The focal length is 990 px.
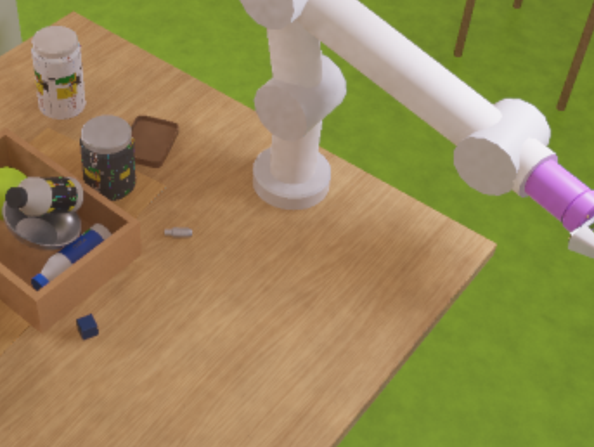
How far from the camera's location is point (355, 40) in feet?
4.460

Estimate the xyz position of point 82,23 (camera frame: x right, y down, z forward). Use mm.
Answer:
(-415, -387, 1889)

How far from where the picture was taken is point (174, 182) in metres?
1.620

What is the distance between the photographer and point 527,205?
2.829 meters

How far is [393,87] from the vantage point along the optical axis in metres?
1.383

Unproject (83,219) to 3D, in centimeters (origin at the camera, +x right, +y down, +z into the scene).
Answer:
(-33.4, -0.7, 154.2)

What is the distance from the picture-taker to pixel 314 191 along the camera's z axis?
1585mm

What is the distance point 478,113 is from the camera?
1.383 metres

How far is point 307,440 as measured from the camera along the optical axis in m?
1.322

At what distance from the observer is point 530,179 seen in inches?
53.83

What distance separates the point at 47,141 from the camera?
5.445ft

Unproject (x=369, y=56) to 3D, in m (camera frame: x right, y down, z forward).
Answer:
(0.100, -0.230, 1.366)
